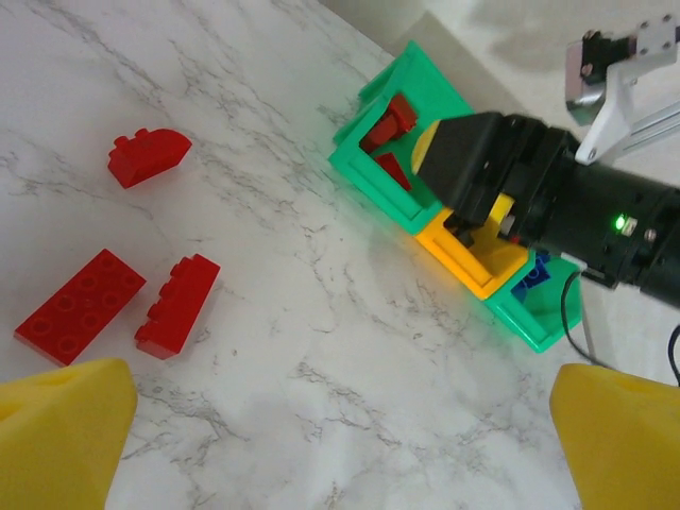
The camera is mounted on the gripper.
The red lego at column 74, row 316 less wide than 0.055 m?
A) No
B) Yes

B) Yes

